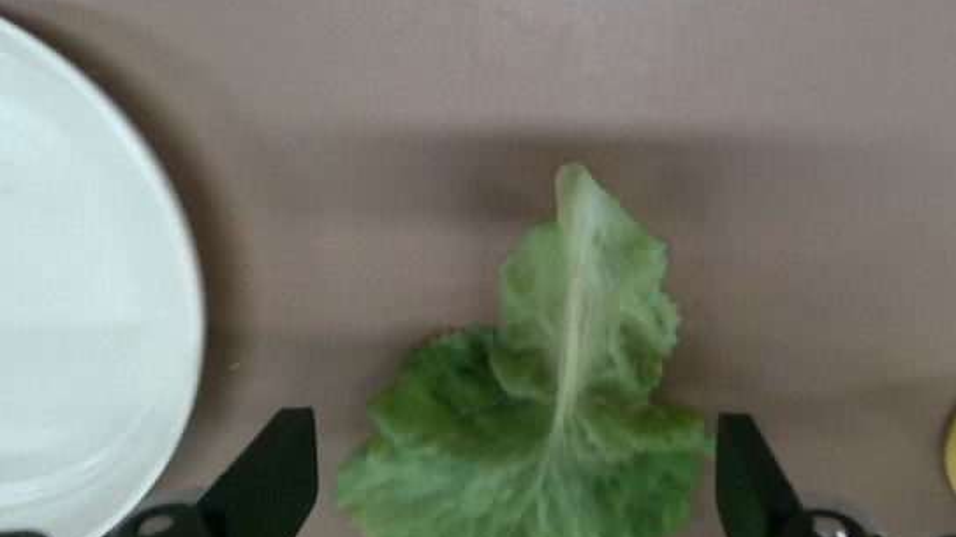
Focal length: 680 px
The direction from the plate at 99,266 to the green lettuce leaf in the image: down or up? Return JSON. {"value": "down"}
left or right: which way does the plate at 99,266 go to reach the green lettuce leaf? Return JSON. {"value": "right"}
If the gripper travels 7 centimeters the way it's pointing, do its fingertips stop short of the point level with the green lettuce leaf? Return JSON. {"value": false}
